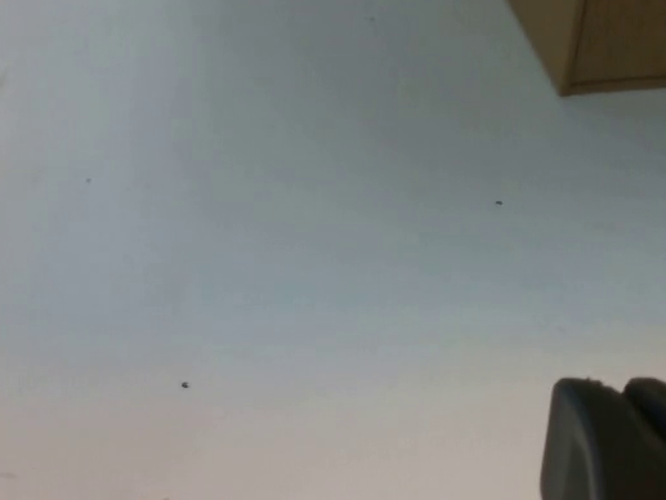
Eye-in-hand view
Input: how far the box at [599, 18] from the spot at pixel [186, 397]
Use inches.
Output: About 11.3 inches.
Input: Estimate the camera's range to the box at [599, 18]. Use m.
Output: About 0.411 meters.
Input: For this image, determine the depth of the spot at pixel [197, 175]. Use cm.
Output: About 38.5 centimeters.
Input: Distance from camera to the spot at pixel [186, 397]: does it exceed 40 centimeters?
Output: No.
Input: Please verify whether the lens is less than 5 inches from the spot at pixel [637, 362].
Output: No.
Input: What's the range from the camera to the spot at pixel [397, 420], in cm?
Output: About 26.7 centimeters.
